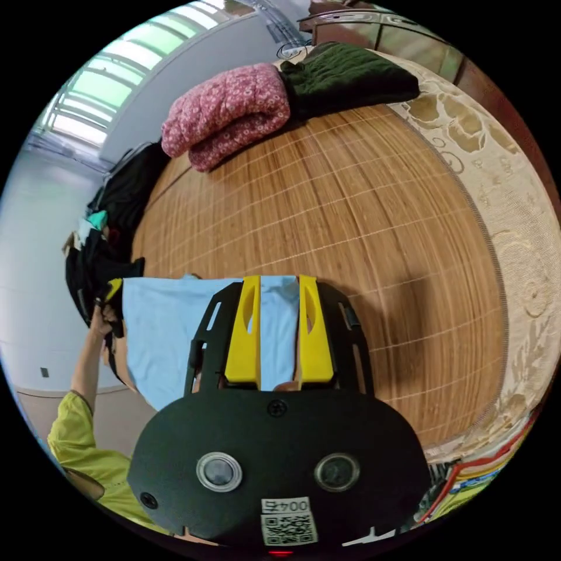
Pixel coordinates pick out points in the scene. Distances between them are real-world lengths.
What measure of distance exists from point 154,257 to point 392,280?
24.64 inches

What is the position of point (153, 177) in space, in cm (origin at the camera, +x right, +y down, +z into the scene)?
(-63.8, -52.7, 55.1)

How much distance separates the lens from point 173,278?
14.33 inches

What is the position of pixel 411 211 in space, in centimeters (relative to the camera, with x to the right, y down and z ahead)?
(18.5, -10.3, 17.2)

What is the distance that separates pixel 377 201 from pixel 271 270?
0.638 feet

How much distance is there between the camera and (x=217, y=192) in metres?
0.342

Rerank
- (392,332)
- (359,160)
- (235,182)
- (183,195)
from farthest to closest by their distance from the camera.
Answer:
(183,195), (235,182), (359,160), (392,332)

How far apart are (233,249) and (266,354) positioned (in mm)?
193

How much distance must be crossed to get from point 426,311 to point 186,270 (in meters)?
0.456

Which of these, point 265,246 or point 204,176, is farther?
point 204,176

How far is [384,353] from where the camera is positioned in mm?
171

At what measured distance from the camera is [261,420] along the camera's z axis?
0.041 m

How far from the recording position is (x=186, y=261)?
1.154 feet

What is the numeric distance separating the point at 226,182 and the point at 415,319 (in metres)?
0.455

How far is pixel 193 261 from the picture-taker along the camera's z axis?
339 millimetres

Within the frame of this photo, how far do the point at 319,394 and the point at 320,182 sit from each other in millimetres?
287

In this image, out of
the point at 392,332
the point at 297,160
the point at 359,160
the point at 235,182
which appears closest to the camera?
the point at 392,332

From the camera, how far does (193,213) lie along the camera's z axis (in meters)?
0.371

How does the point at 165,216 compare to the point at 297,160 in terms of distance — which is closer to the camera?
the point at 297,160

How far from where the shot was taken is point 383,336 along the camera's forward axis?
175 mm

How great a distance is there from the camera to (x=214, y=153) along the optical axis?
0.312 m

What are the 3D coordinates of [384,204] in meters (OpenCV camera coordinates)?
(0.149, -0.114, 0.191)

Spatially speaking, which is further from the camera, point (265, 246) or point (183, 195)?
point (183, 195)
